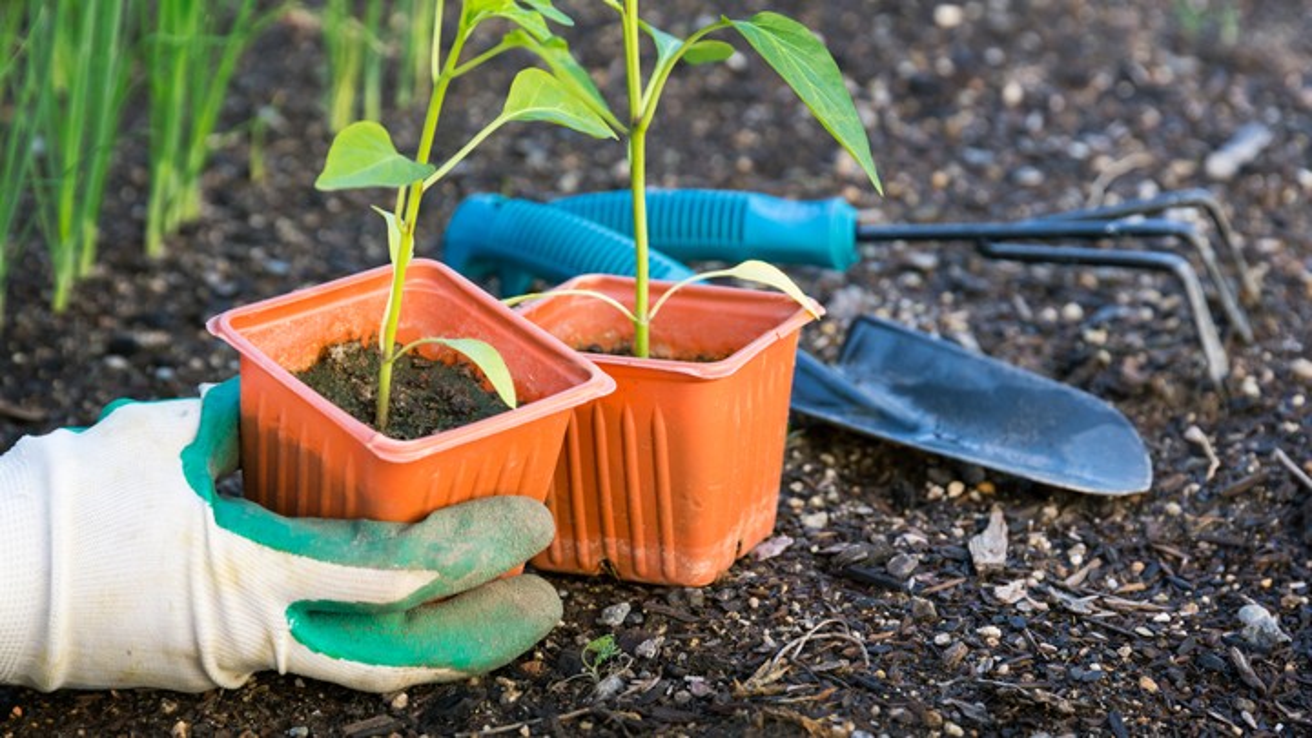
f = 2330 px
Prompt: How far back from the lens is the garden trowel at <864, 370>? Roughly is fine.
Response: Approximately 887 mm.

Prompt: What's the camera's distance to the green rubber palm grip at <731, 226>? Roughly is fine.
Response: The depth is 842 mm.

Prompt: I want to know how far the plastic pot lip at <367, 430> is from the camera. Roughly is fine.
Response: The plastic pot lip at <367, 430> sits about 655 mm away.

Prompt: Tell me the distance from the camera to the orange plastic pot at <363, 456>. Roughly is fine.
Response: The camera is 663 mm from the orange plastic pot at <363, 456>.

